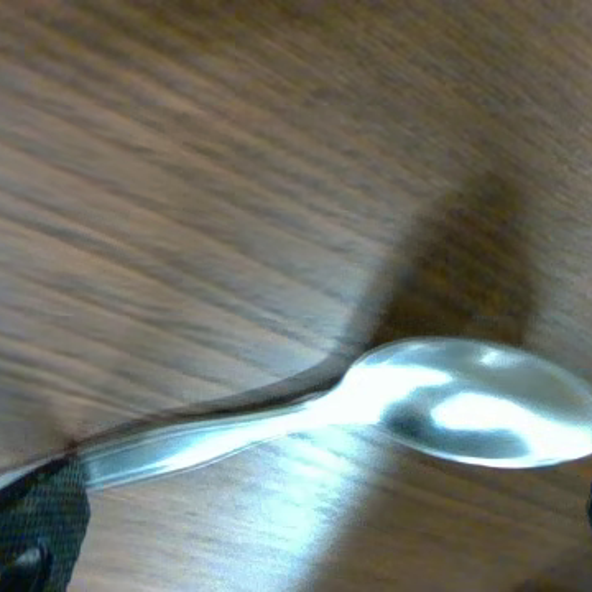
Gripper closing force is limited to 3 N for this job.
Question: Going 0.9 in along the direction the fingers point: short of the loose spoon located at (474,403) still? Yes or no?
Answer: No.

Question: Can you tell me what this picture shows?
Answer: A shiny metal spoon is seen up close on a brown surface, with dark gripper parts at the edges.

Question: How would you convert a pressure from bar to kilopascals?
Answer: Multiply the value in bar by 100 to get kilopascals.

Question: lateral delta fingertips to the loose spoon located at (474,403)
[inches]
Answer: Right 1 in.

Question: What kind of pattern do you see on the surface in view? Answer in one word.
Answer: Woodgrain

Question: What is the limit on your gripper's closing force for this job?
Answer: 3 N

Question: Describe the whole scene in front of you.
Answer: A silver spoon stretches across the lower part of the view, its bowl toward the right and its handle toward the left. It is over a brown, streaked surface, with a dark shadow beside it and bright light reflecting nearby. Parts of a black gripper show at the lower left and right edges.

